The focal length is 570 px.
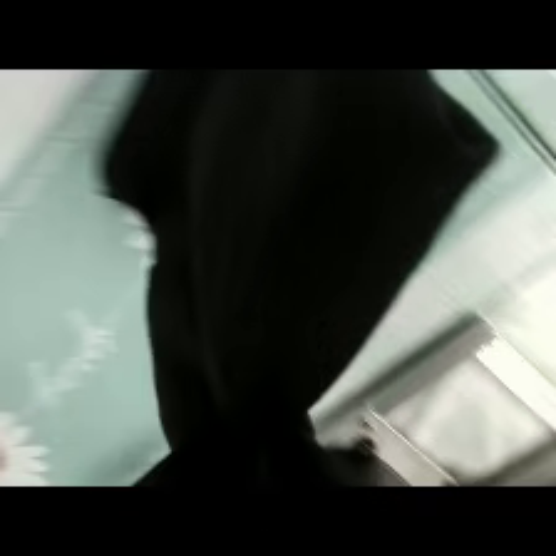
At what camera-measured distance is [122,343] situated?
1.577 ft

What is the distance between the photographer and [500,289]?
1.356 feet

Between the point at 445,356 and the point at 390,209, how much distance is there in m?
0.13

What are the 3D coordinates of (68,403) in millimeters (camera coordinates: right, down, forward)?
(-156, 85, 512)

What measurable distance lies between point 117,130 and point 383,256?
21.2 cm

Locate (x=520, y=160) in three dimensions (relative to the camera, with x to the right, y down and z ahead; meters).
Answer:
(0.184, -0.099, 0.378)

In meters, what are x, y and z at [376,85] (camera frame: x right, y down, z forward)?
(0.087, -0.145, 0.369)

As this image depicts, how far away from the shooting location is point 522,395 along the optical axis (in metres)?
0.44

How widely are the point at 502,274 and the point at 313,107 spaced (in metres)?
0.18

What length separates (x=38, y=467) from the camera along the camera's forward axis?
547 millimetres

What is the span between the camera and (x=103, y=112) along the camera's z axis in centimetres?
41.3

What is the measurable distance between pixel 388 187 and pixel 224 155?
0.374ft

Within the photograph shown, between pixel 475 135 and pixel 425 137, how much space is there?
0.03 m

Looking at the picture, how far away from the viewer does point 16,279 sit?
18.66 inches

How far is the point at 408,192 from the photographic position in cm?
38.7

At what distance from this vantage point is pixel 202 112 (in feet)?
1.28

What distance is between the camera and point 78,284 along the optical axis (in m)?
0.47

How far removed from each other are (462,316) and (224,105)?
23.1cm
